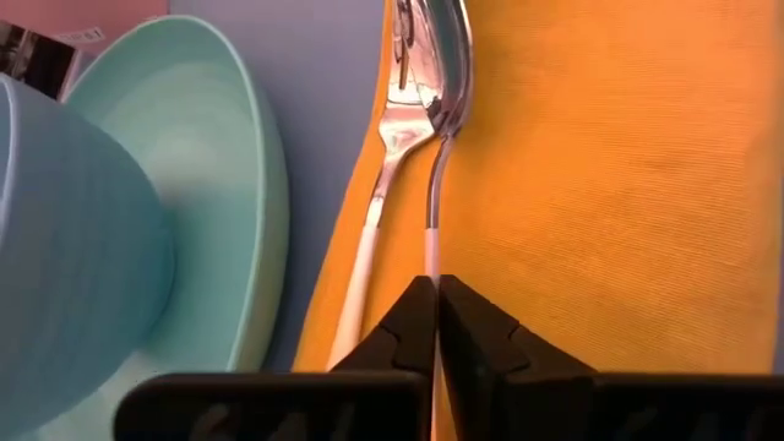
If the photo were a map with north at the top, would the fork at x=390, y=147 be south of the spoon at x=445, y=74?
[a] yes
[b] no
[a] yes
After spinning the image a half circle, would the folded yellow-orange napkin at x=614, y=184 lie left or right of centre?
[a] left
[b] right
[a] left
